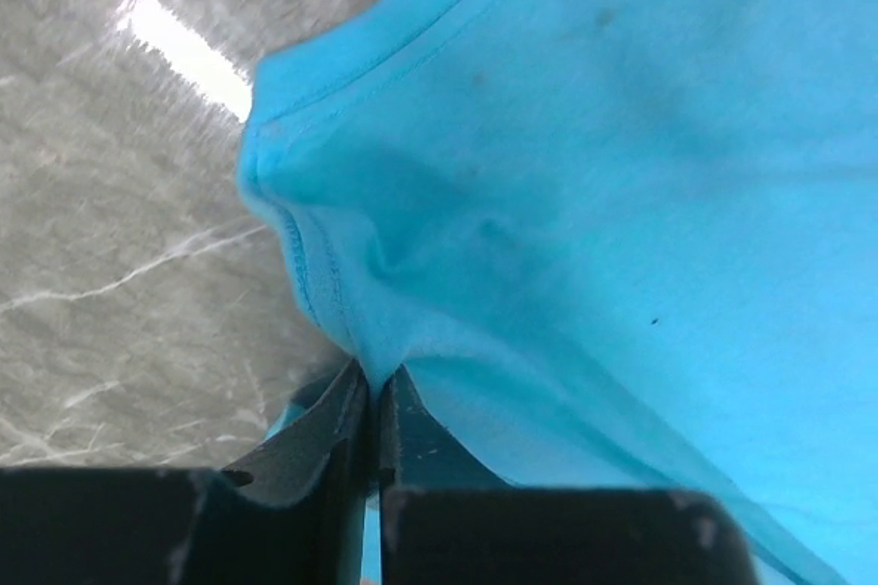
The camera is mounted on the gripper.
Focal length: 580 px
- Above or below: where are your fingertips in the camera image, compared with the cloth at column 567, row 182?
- below
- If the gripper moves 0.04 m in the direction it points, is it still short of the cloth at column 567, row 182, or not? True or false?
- true
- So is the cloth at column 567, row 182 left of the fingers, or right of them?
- right
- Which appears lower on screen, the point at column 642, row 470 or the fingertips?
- the point at column 642, row 470
